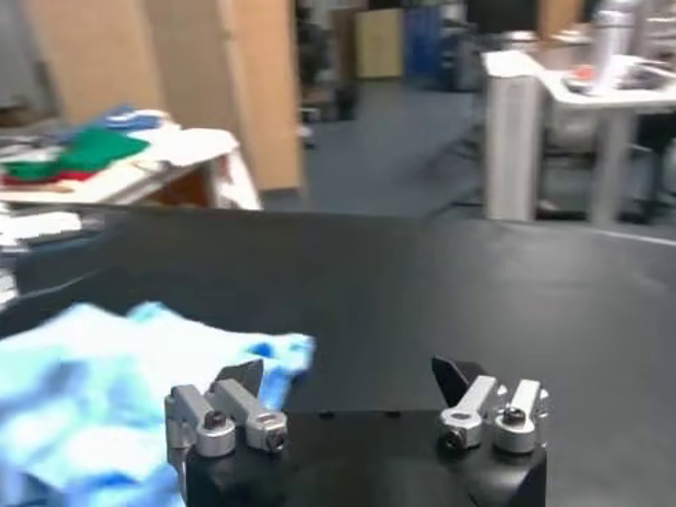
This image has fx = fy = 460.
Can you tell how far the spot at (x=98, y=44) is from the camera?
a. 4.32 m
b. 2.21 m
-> b
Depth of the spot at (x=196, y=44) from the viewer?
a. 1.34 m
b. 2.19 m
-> b
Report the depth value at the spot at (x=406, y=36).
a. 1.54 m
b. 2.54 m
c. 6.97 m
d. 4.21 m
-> c
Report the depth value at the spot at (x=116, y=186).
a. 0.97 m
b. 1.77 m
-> a
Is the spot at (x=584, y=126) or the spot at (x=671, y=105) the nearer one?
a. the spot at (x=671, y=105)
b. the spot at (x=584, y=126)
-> a
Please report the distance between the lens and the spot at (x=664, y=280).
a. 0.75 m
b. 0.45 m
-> b
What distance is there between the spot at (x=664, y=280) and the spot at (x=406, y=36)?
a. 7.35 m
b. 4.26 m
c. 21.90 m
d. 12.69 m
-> a
